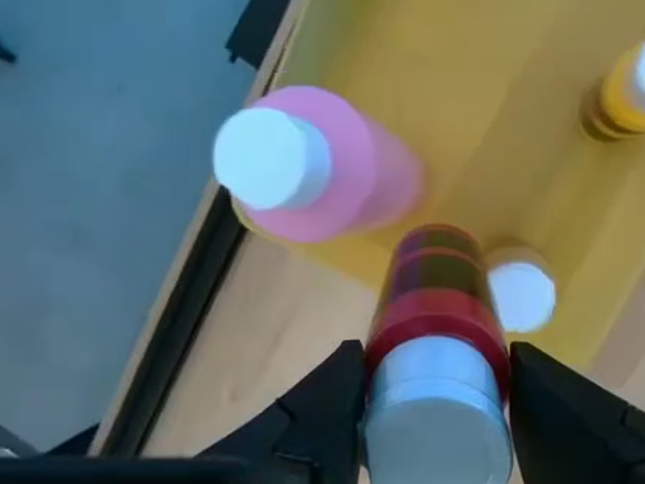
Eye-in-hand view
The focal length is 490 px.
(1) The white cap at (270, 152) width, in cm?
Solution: 3.3 cm
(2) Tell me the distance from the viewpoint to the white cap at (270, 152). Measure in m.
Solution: 0.131 m
